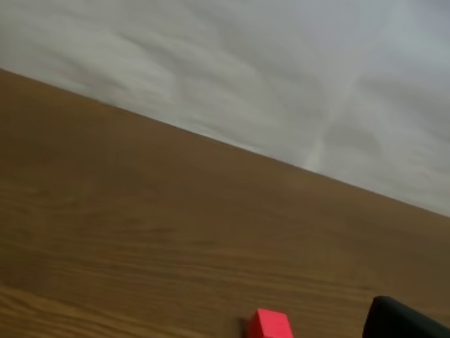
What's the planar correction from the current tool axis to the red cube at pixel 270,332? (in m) 0.074 m to the right and 0.172 m down
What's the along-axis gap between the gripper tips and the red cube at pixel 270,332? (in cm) approximately 15.2 cm
